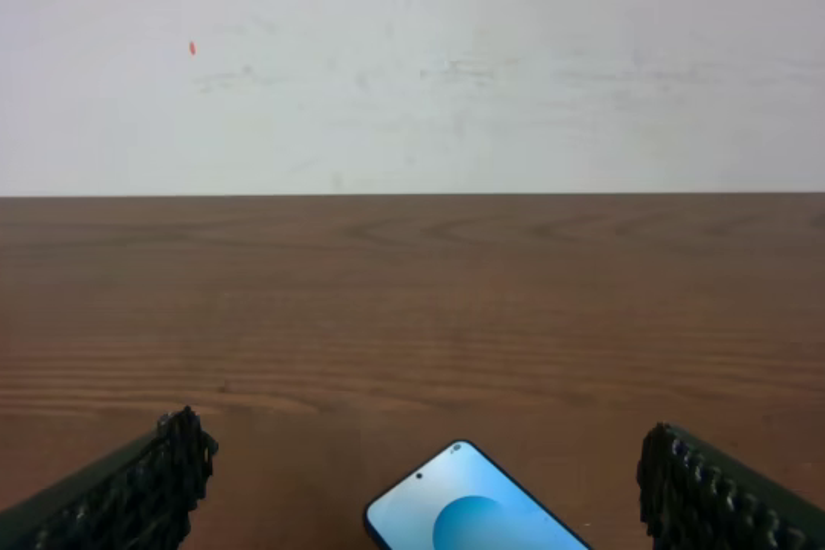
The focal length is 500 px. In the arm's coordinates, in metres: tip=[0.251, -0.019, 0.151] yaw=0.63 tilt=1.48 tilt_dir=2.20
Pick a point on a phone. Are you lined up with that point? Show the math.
Phone: at (459, 506)
Going straight down, the gripper lands: below the image
Offset right in the image: about 0.021 m
Offset up in the image: about 0.088 m
Image right, in the arm's axes = (cos(yaw), sin(yaw)) = (cos(0.63), sin(0.63)) = (0.808, 0.589)
Image up, in the arm's axes = (-sin(yaw), cos(yaw)) = (-0.589, 0.808)
Move = offset right * image right + offset up * image up = 0.021 * (0.808, 0.589) + 0.088 * (-0.589, 0.808) = (-0.035, 0.083) m
Target = tip + move = (0.251, -0.019) + (-0.035, 0.083) = (0.216, 0.064) m
Distance to move = sqrt((-0.035)^2 + 0.083^2) = 0.090 m
Lined up (within 0.02 m)? 0.090 >= 0.02, so no
